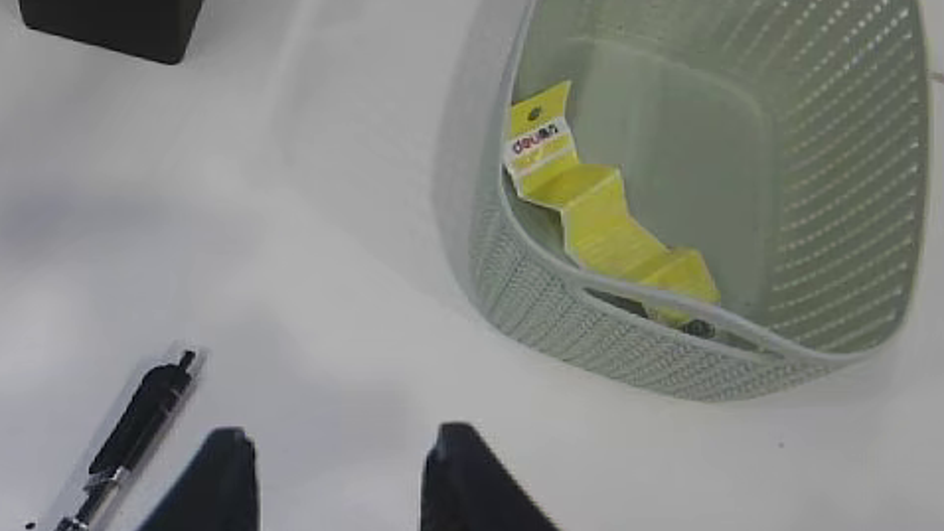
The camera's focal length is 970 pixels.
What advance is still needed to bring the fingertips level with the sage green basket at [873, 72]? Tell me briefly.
303 millimeters along the approach axis.
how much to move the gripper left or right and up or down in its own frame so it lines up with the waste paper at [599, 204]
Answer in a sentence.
Move the gripper 120 millimeters to the right and 83 millimeters down.
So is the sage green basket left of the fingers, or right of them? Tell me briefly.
My answer: right.
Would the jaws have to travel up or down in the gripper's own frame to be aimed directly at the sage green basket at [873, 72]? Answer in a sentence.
The gripper should go down.
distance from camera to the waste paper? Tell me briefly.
423 millimeters or so.
